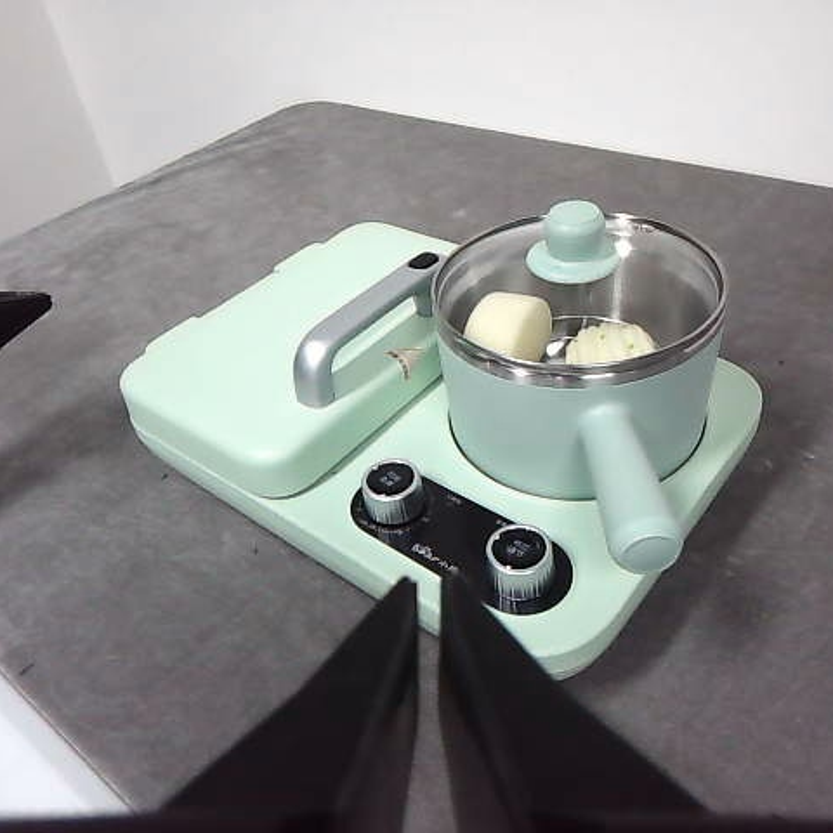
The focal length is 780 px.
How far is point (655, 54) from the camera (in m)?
0.81
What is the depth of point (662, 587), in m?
0.44
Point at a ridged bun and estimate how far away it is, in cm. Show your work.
Location: (611, 344)
Opposite edges: (566, 347), (650, 335)
Span in the image = √((650 - 566)² + (347 - 335)²) = 85 px
True span ≈ 4.6 cm
Distance = focal length × true span / span in the image = 780 × 4.6 / 85 = 42.2 cm
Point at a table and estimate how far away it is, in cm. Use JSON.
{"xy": [826, 573], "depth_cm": 43.6}
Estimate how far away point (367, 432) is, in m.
0.48
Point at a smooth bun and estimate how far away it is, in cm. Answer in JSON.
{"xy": [505, 327], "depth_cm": 44.4}
